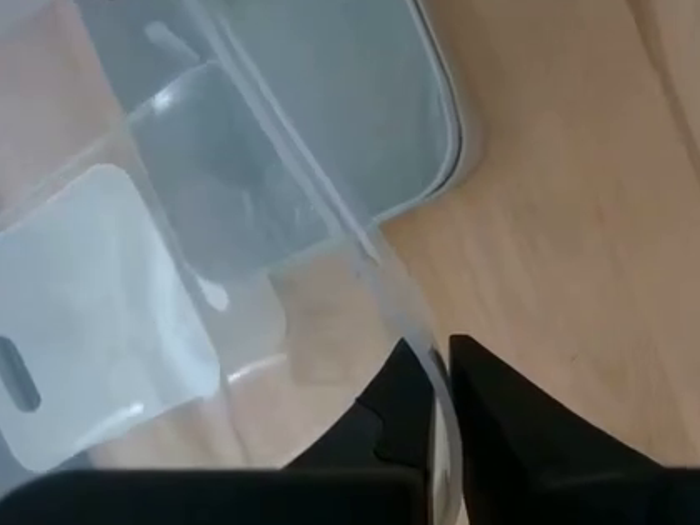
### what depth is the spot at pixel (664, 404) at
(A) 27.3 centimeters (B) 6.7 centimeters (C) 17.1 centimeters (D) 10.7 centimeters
A

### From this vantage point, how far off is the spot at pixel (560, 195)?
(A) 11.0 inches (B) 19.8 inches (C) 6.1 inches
A

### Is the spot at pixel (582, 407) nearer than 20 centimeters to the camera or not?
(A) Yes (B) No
B

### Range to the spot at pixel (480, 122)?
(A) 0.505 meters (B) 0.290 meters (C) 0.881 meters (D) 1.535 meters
B

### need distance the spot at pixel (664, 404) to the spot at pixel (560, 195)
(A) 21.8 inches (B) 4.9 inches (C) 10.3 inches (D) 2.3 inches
B

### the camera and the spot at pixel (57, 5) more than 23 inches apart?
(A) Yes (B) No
B

